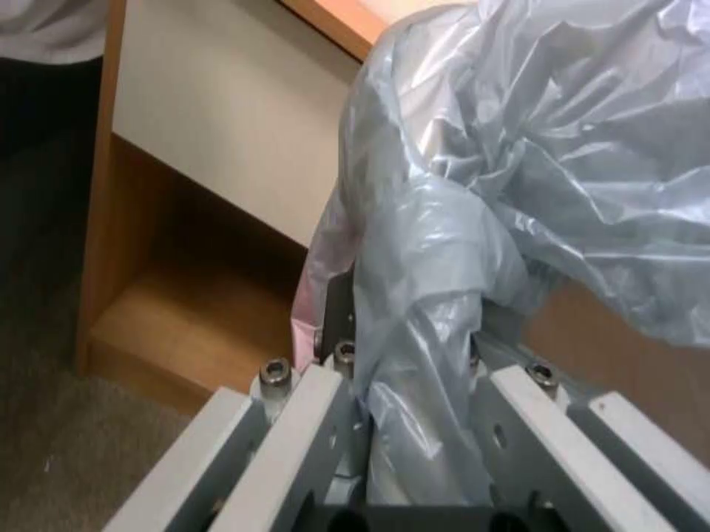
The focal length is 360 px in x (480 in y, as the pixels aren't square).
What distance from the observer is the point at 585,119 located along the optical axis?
0.414 ft

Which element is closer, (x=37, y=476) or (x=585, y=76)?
(x=585, y=76)

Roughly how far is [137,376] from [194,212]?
26.9 cm

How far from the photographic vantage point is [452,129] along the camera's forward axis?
13.1 centimetres

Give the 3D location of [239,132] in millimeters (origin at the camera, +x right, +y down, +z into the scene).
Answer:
(-100, -87, 311)

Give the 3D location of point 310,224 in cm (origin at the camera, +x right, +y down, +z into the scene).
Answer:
(-4.2, -2.9, 33.9)

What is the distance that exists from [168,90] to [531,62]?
0.949ft

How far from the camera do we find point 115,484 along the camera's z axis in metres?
0.43

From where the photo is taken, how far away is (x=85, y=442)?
444 millimetres

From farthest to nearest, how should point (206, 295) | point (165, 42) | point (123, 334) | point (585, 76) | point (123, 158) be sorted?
point (206, 295)
point (123, 334)
point (123, 158)
point (165, 42)
point (585, 76)

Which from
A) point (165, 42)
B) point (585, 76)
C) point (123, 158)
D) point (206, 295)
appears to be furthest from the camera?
point (206, 295)

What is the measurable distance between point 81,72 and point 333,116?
0.31m

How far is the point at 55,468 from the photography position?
416 millimetres

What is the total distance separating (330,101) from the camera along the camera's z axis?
0.29m

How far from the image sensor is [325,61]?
0.925 ft

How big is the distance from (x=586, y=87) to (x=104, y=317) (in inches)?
21.31

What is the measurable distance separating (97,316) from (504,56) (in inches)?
20.17

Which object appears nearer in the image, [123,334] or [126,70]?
[126,70]

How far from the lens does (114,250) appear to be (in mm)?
436

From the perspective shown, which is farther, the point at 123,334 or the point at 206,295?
the point at 206,295

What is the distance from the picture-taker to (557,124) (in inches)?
5.09

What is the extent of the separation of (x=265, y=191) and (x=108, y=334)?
0.29 meters

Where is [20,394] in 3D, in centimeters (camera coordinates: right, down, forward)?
(-41.0, 11.7, 43.9)
